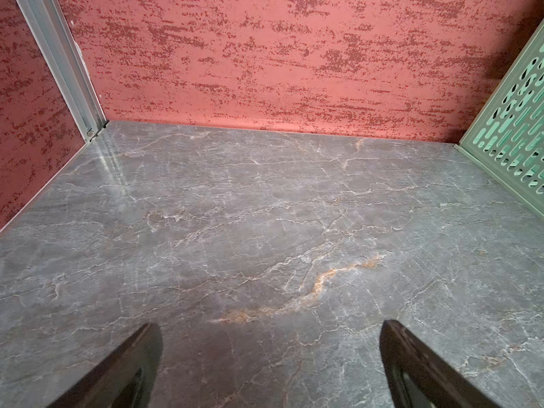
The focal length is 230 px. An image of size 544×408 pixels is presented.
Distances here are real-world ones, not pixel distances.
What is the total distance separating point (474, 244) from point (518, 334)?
9.4 centimetres

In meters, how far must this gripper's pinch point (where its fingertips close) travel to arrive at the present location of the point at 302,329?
0.107

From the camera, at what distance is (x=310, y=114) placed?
1.438ft

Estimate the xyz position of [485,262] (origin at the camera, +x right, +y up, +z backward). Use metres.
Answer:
(0.234, -0.060, -0.253)

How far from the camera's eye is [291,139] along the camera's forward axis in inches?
15.78

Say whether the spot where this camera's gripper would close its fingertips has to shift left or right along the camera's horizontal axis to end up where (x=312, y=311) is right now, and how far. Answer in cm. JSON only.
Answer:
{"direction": "right", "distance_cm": 3.6}

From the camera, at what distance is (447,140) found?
48.6cm

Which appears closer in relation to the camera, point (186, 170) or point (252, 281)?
point (252, 281)

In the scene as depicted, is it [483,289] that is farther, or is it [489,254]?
[489,254]

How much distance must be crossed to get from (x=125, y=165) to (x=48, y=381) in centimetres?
23.4

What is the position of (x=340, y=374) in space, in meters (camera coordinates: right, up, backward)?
(0.050, -0.117, -0.170)

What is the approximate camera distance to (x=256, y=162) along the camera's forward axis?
1.133 feet

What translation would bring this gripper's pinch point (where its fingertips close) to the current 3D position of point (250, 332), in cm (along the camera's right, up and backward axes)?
(-1.7, -4.6, -8.8)

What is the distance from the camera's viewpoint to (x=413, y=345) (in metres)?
0.077

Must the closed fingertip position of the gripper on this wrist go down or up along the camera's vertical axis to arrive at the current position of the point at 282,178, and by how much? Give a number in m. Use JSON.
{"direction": "up", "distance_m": 0.083}

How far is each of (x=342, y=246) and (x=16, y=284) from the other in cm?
30.0

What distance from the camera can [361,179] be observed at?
0.338m

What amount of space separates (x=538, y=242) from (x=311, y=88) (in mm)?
369

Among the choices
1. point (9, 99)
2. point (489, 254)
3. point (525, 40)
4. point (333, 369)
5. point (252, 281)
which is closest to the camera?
point (333, 369)

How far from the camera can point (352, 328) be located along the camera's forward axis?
0.193m

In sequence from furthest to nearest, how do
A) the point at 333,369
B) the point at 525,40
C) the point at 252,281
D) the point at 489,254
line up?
1. the point at 525,40
2. the point at 489,254
3. the point at 252,281
4. the point at 333,369

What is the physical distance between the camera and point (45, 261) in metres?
0.209

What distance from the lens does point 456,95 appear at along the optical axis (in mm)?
423

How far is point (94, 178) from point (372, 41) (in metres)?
0.445

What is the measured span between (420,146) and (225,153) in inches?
13.86

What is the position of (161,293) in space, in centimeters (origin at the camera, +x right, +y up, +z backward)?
(-9.6, -7.2, -19.8)
